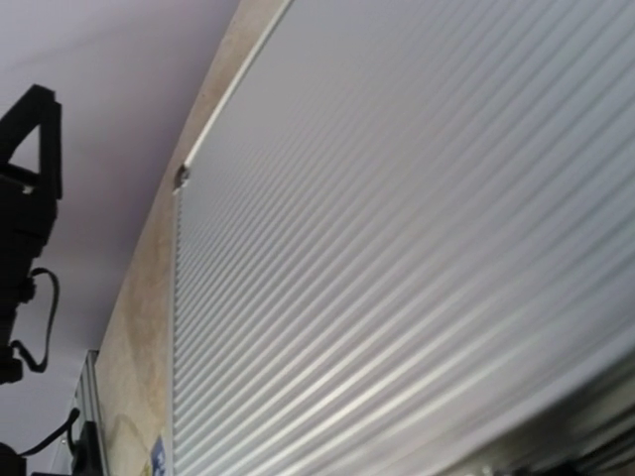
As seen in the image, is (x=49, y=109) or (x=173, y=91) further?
(x=173, y=91)

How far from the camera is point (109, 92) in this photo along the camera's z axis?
1.671ft

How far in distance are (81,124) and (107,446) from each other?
0.340 meters

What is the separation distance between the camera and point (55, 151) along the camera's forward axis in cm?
28.5

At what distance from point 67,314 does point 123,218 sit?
14.8cm

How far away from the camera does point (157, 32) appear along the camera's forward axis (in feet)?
1.647

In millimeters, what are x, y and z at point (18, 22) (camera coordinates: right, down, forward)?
(-295, -217, 441)

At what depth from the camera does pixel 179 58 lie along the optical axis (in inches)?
20.60

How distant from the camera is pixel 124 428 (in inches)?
17.40

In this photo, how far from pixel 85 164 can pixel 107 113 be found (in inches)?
2.44

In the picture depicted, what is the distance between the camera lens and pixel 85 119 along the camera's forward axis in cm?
51.1

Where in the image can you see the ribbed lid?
(397, 249)

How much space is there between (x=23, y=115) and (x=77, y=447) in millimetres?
395

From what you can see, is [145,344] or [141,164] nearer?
[145,344]

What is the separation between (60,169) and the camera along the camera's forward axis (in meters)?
0.298

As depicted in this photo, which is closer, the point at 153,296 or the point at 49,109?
the point at 49,109

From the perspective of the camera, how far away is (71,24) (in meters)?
0.464

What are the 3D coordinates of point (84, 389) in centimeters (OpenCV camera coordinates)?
(-29.3, 19.4, 60.3)
